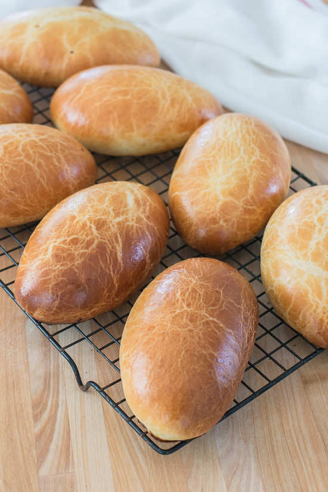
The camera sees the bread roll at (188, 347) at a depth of 43 cm.
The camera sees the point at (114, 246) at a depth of 49 cm.
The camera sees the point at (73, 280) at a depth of 48 cm.
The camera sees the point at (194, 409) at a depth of 42 cm.
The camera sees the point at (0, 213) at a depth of 54 cm.
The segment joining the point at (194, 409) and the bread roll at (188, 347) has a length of 4 cm.
